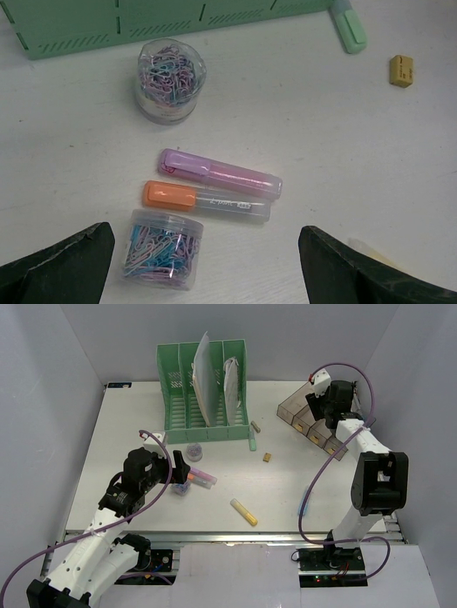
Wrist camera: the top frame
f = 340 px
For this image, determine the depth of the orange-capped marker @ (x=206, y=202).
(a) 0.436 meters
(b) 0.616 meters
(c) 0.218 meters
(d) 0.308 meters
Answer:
d
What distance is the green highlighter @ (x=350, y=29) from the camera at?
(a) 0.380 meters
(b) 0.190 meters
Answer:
a
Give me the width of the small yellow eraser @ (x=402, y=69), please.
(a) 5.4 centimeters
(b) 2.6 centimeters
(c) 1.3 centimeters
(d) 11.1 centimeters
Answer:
b
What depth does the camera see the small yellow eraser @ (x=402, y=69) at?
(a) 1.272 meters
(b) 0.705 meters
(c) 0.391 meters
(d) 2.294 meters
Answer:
c
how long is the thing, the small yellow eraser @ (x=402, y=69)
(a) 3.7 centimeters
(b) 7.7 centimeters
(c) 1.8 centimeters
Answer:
a
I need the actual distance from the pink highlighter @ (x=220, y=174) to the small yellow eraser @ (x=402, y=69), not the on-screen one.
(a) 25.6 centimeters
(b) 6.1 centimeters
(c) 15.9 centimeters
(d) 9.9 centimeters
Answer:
a
